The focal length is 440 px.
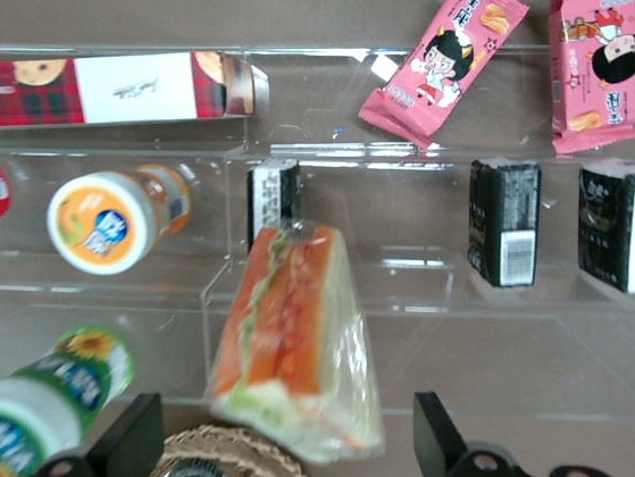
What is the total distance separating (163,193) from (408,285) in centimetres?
23.4

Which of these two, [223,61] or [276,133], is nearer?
[223,61]

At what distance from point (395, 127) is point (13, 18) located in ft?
1.11

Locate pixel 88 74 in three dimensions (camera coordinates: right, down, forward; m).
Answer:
(-0.144, -0.103, 0.275)

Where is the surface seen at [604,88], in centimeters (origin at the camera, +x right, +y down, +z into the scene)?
(20.0, -10.5, 30.3)

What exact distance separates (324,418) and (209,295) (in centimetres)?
13.7

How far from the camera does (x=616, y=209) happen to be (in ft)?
0.83

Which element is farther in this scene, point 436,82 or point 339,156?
point 339,156

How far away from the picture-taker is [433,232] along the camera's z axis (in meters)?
0.39

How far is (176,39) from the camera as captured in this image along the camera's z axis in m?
0.37

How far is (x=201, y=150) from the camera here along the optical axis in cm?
38.3

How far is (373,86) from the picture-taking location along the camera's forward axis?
37.1 cm

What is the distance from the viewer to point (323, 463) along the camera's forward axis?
46.1 cm

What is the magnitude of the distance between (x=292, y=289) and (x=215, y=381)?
54mm

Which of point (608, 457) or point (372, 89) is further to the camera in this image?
point (608, 457)

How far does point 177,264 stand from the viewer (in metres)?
0.39

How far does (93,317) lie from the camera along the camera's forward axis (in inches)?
10.88
